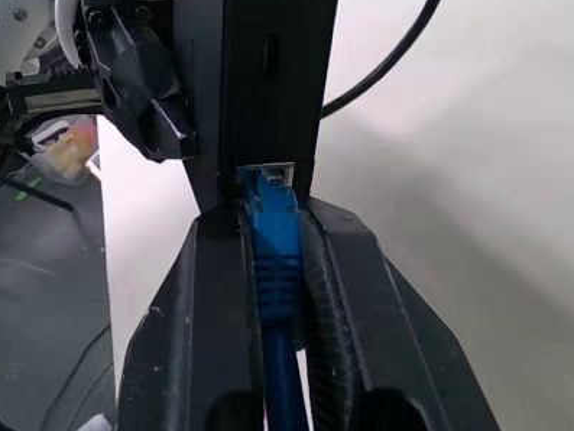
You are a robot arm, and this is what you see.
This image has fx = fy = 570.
In this image, which is closer: the spot at pixel 521,256 or the spot at pixel 287,323?
It's the spot at pixel 287,323.
Find which of the spot at pixel 516,230 and the spot at pixel 362,227 lies farther from the camera.
The more distant is the spot at pixel 516,230.
Is the spot at pixel 487,214 nearer the camera than the spot at pixel 229,239 is? Reply YES or NO.
NO
Report the depth value at the spot at pixel 538,356. (Unit: mm)
The depth is 195 millimeters.
Estimate the distance that separates the spot at pixel 487,214 and the spot at pixel 521,256. (Unit: mm)
Straight line: 25 millimeters.
How distant is the spot at pixel 229,239 from the spot at pixel 287,323? (Unit: mm)
14 millimeters
how far between the spot at pixel 362,227 and the spot at pixel 538,356
(Unit: mm)
They're about 138 millimeters apart.
